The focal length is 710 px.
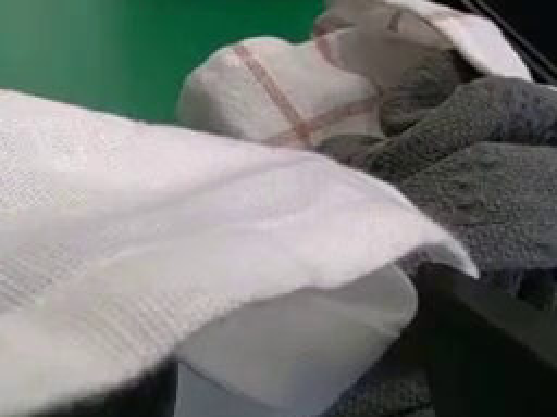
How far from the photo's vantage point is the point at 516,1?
7.861 ft

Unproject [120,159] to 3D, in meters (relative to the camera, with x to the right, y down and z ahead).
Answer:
(-0.021, -0.007, 0.092)

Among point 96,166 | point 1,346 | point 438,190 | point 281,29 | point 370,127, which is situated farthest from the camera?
point 281,29

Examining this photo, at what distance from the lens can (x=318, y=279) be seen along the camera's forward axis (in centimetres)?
8.5

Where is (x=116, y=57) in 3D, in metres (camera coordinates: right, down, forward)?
(-0.093, -0.086, 0.392)

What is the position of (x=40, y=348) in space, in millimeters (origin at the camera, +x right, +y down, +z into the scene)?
(-23, 13, 66)

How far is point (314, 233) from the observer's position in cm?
9.2

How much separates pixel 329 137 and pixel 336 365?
0.212 meters

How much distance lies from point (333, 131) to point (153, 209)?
0.234 meters

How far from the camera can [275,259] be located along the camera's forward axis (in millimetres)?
84

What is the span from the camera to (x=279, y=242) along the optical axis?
0.285 feet

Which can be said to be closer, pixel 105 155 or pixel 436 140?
pixel 105 155

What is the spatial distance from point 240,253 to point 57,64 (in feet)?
1.068

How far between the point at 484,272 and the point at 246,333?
10.0cm

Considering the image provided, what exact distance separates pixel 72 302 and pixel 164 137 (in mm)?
35

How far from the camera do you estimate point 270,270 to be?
8.2 centimetres

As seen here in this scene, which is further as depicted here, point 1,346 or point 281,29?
point 281,29

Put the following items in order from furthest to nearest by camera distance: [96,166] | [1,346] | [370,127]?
1. [370,127]
2. [96,166]
3. [1,346]

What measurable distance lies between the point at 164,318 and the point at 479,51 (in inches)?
9.12

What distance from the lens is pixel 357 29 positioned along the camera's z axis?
1.116 feet

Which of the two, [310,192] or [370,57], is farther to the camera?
[370,57]

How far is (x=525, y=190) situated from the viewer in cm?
19.3

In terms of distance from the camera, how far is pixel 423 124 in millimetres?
214
